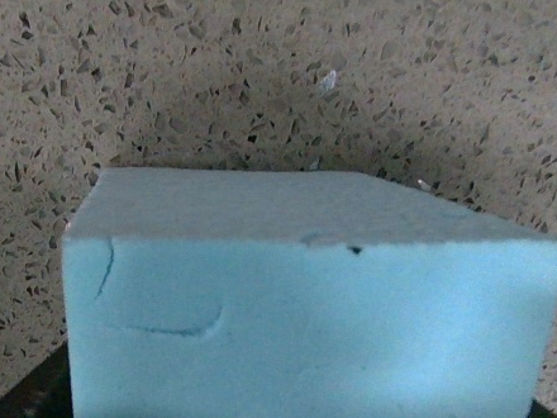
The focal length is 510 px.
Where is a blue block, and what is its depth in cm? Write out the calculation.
Location: (306, 351)
Endpoints: (71, 362), (539, 362)
Size in the image = 539 - 71 = 468 px
Real size ≈ 5.5 cm
Distance from the camera = focal length × real size / size in the image = 510 × 5.5 / 468 = 6.0 cm
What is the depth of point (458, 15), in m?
0.111
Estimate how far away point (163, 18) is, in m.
0.101
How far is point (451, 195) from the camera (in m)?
0.121
